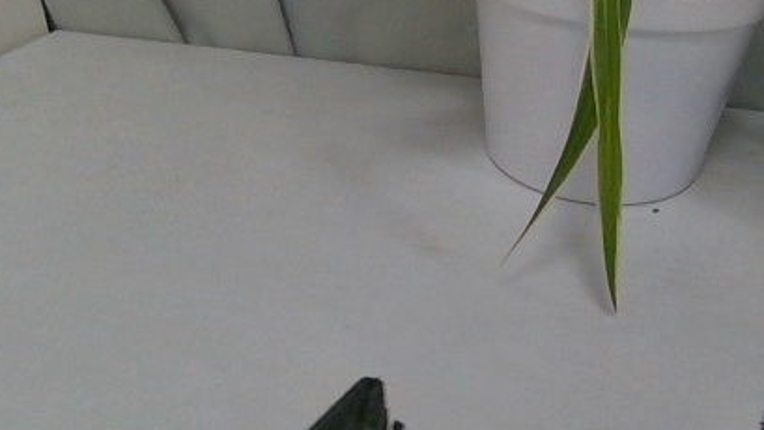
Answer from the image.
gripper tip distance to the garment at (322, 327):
Garment not found
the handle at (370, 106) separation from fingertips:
Not in view
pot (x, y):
(619, 62)
